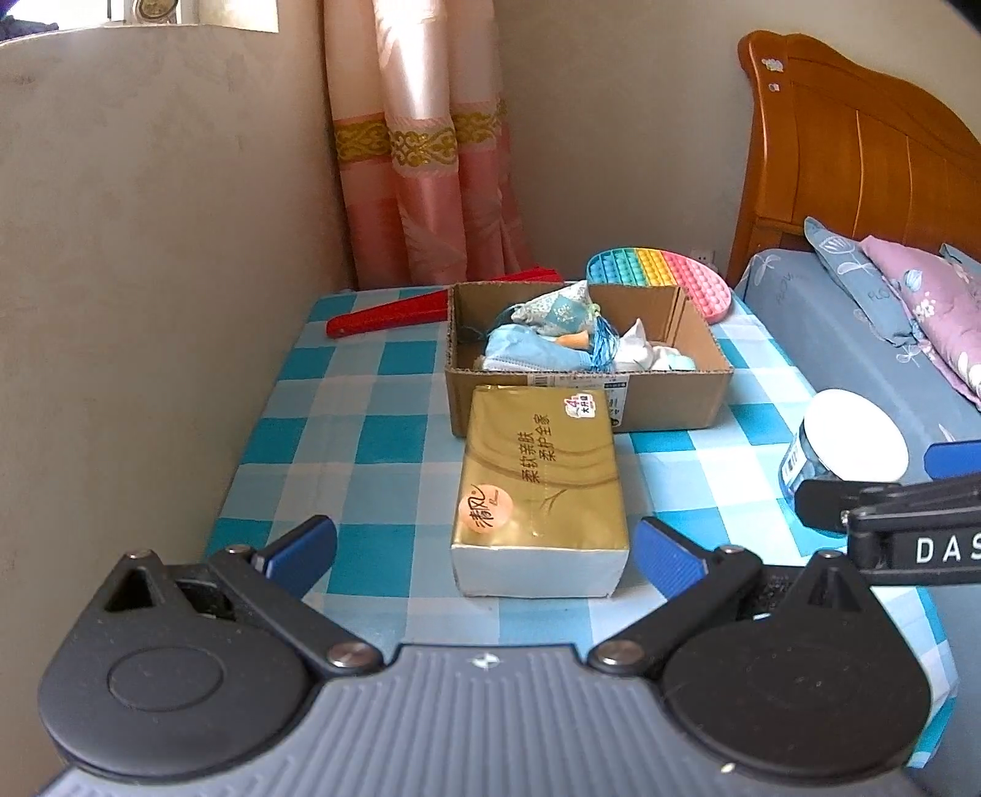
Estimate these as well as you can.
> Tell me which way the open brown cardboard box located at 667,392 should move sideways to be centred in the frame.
left
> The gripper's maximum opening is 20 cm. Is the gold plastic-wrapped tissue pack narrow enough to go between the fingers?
yes
